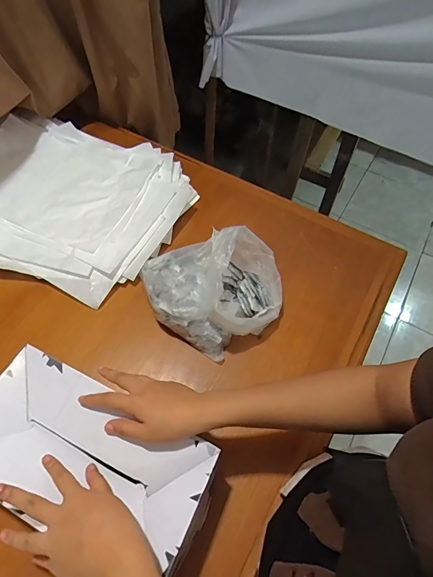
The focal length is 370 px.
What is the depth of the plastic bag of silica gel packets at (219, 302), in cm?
58.3
